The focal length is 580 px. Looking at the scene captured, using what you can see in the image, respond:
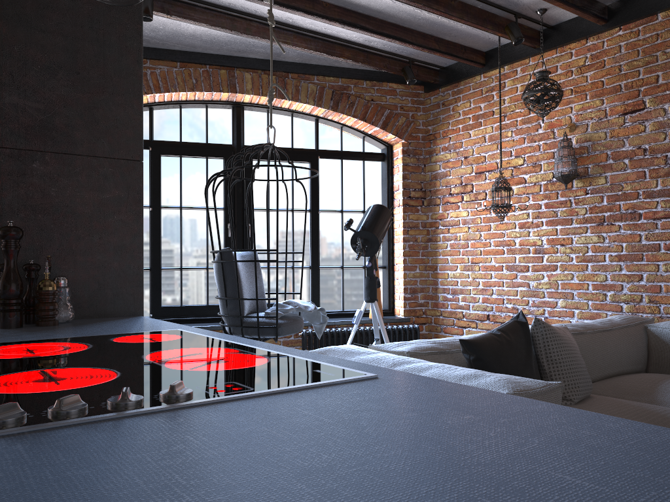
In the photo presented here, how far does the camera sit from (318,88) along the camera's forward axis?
5015 mm

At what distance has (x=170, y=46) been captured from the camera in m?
4.55

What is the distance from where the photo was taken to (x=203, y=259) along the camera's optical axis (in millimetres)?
41726

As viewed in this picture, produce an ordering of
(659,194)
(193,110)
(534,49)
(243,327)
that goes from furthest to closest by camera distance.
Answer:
(193,110) → (534,49) → (659,194) → (243,327)

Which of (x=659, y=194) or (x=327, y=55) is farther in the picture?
(x=327, y=55)

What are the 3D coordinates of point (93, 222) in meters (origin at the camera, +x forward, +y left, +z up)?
(1.79, 0.74, 0.10)

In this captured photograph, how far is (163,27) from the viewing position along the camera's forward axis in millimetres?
4201

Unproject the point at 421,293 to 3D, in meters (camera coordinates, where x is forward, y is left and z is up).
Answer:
(5.30, -0.79, -0.35)

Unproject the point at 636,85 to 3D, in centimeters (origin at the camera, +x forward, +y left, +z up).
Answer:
(377, -196, 110)

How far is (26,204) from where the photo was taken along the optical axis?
168cm

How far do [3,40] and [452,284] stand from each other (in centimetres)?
404

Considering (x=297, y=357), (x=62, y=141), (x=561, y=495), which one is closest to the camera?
(x=561, y=495)

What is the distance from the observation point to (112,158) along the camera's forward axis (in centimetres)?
183

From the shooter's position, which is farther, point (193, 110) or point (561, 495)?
point (193, 110)

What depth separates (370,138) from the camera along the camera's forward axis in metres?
5.42

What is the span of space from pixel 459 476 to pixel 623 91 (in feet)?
13.3

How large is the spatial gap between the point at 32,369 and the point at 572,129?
4039mm

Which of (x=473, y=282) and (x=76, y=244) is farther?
(x=473, y=282)

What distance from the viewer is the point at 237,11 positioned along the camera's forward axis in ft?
12.9

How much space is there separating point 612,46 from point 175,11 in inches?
115

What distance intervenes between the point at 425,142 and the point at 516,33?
6.45ft

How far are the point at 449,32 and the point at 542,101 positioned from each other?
3.01ft

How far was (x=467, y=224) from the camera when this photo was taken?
194 inches
